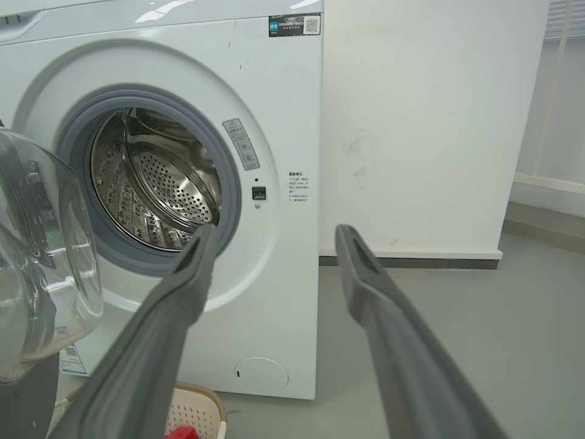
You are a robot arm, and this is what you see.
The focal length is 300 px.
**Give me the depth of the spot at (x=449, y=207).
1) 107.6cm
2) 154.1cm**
1)

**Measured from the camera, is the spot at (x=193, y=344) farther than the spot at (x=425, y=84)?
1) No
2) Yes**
1)

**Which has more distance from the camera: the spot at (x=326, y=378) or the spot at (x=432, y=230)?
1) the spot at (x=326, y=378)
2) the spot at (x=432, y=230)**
2)

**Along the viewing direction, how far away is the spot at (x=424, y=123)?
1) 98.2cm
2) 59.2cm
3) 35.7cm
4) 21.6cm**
1)

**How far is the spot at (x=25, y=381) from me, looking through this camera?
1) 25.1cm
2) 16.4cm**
1)

